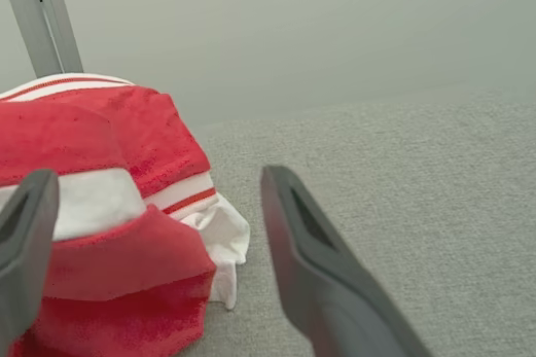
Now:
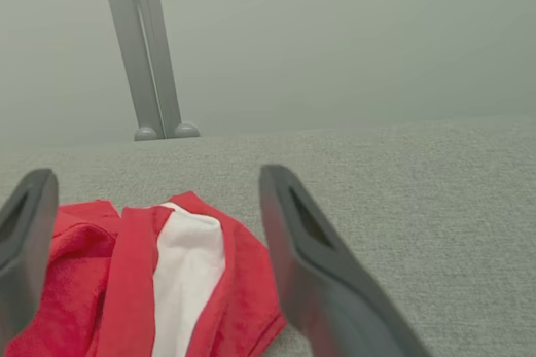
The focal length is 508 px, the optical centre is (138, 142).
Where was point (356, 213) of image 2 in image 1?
[252, 206]
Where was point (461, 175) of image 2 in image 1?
[351, 158]
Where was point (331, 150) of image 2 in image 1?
[232, 143]
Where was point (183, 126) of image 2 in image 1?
hidden
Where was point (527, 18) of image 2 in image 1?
out of view
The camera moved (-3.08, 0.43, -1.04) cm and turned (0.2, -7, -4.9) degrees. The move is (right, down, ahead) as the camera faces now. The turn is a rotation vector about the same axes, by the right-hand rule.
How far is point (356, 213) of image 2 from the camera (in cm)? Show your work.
In image 1: (252, 206)
Lens distortion: small
Without the rotation = (252, 206) rotated by (-0.2, 7, 4.9) degrees = (313, 223)
Parallax in x = 313 - 356 = -43 px
Pixels from centre = 313 - 138 = 175 px
Depth = (focal length × move right - pixels from centre × move ahead) / parallax = (508 × (-3.08) - 175 × (-1.04)) / (-43) = (-1564.64 - (-182)) / (-43) = -1382.64 / (-43) = 32.2 cm
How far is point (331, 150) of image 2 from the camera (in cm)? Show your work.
In image 1: (232, 143)
Lens distortion: small
Without the rotation = (232, 143) rotated by (-0.2, 7, 4.9) degrees = (297, 156)
Parallax in x = 297 - 331 = -34 px
Pixels from centre = 297 - 138 = 159 px
Depth = (focal length × move right - pixels from centre × move ahead) / parallax = (508 × (-3.08) - 159 × (-1.04)) / (-34) = (-1564.64 - (-165.36)) / (-34) = -1399.28 / (-34) = 41.2 cm
